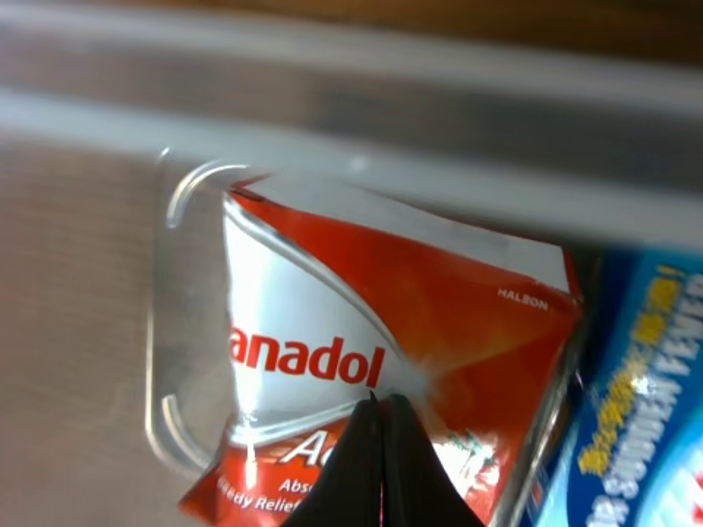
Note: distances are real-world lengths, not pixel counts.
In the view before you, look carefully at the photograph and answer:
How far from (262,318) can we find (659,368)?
0.238 ft

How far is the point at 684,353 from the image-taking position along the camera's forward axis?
7.9 centimetres

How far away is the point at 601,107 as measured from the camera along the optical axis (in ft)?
0.33

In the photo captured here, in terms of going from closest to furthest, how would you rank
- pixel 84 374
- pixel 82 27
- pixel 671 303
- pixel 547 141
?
pixel 671 303
pixel 547 141
pixel 82 27
pixel 84 374

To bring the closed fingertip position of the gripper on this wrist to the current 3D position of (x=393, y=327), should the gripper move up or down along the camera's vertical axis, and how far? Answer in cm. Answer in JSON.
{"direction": "up", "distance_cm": 2.2}

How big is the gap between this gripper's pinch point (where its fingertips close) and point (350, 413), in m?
0.008

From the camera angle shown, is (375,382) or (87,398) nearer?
(375,382)

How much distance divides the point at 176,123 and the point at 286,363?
0.07 metres

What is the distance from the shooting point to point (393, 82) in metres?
0.11

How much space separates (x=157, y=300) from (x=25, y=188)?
52 millimetres

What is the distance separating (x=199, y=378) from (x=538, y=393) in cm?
10.1

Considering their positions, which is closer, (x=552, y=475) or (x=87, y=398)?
(x=552, y=475)

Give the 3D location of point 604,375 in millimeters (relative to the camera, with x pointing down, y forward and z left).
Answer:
(20, 82, -45)

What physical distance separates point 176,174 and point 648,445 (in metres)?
0.13

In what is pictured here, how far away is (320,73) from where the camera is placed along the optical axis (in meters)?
0.12

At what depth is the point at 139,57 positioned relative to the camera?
0.13 meters

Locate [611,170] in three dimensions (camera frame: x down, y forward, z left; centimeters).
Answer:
(-2.1, 10.3, -5.9)

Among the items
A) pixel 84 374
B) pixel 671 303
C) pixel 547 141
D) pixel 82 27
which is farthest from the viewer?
pixel 84 374

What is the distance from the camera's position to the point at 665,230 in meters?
0.10

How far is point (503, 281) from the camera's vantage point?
0.09m

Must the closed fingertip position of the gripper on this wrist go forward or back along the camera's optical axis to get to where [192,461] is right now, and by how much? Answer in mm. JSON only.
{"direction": "forward", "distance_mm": 61}

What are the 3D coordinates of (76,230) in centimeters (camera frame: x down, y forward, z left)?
(-1.0, 14.6, 8.1)

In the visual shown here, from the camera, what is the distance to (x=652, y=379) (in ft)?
0.27

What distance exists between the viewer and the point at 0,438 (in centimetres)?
17.8

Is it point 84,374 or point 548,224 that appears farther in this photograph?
point 84,374

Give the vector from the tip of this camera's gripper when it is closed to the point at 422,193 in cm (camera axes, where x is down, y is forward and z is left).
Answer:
(-5.2, 2.2, -1.2)

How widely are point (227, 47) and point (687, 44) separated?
0.343ft
